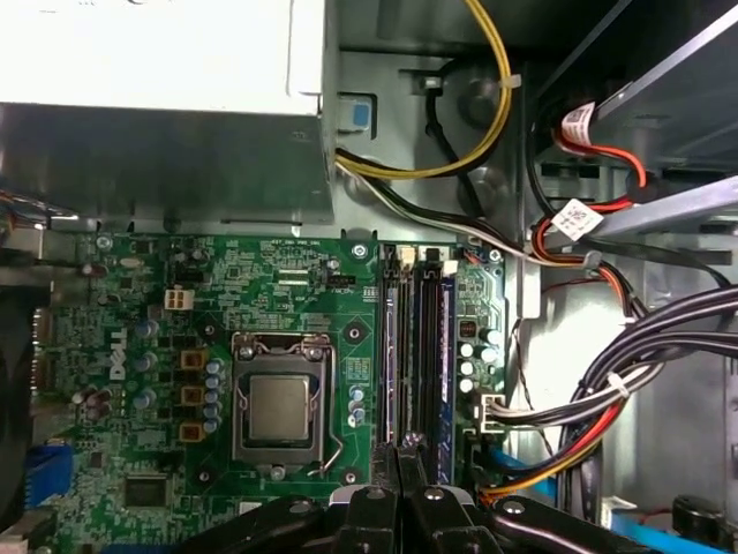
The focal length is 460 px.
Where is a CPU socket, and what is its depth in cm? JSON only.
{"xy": [283, 369], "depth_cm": 23.2}
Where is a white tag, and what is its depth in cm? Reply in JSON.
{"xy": [578, 218], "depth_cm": 17.4}
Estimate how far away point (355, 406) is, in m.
0.240
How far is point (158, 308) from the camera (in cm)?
23.1
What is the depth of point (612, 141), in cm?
21.5
